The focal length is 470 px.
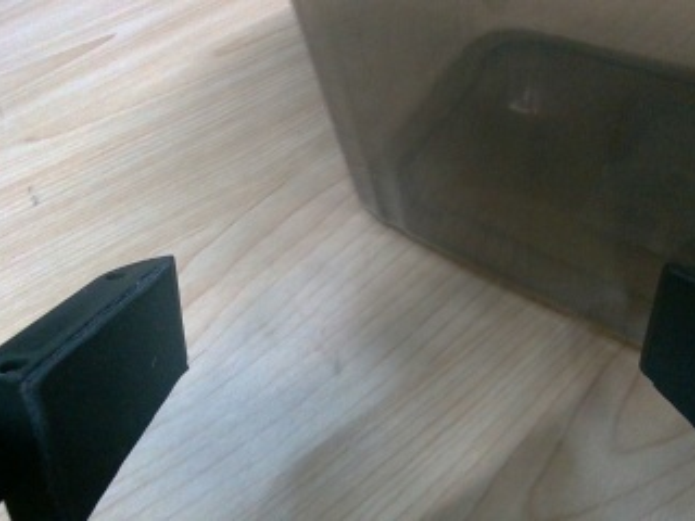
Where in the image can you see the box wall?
(580,185)

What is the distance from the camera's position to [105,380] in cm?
6.9

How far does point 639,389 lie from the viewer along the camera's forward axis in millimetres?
122

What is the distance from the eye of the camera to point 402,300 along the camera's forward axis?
0.147 m

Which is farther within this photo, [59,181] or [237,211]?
[59,181]

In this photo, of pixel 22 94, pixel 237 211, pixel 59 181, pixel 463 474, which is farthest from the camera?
pixel 22 94

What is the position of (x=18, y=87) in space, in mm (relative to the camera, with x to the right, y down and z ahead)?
(-159, -84, 234)

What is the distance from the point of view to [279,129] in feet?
0.637

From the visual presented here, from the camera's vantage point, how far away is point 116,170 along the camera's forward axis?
0.638ft

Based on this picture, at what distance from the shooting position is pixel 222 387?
0.462ft

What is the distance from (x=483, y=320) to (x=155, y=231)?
12.0cm

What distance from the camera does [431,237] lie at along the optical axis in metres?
0.150

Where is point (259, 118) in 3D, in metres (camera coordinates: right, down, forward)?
(-0.037, -0.060, 0.199)

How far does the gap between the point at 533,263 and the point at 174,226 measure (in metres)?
0.124

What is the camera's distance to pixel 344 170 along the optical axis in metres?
0.178

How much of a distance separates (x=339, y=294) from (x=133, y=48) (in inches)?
7.06

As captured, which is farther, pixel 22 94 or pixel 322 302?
pixel 22 94

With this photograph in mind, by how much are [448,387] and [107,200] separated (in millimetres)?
145
